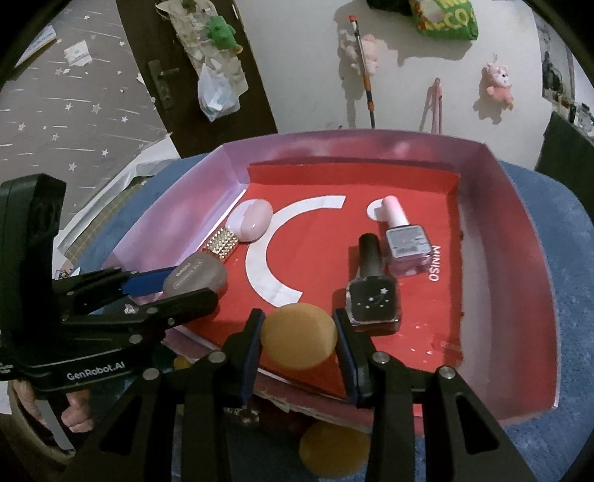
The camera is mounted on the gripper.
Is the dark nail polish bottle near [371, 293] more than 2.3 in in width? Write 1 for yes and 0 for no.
0

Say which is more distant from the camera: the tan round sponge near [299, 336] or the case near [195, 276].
the case

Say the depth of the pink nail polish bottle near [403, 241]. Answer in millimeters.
about 154 mm

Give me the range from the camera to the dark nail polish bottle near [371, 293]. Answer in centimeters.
about 13.4 cm

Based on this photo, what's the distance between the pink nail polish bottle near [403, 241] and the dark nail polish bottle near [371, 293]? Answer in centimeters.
about 5.0 cm

